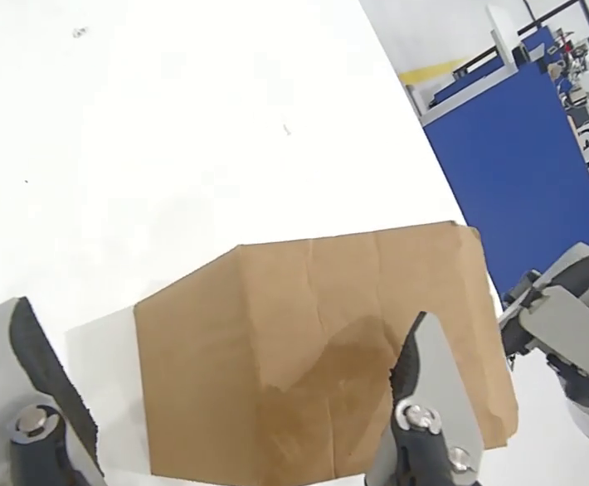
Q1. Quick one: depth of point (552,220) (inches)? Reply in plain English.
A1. From the viewpoint of this photo, point (552,220) is 40.3 inches away.

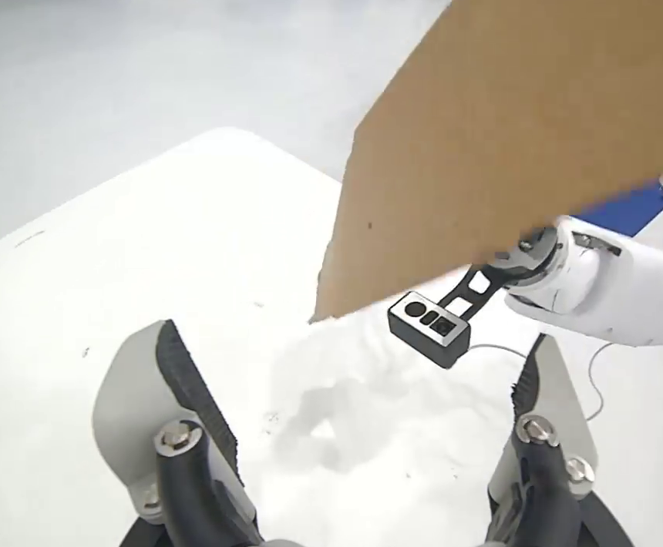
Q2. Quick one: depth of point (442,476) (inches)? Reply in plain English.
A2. From the viewpoint of this photo, point (442,476) is 13.0 inches away.

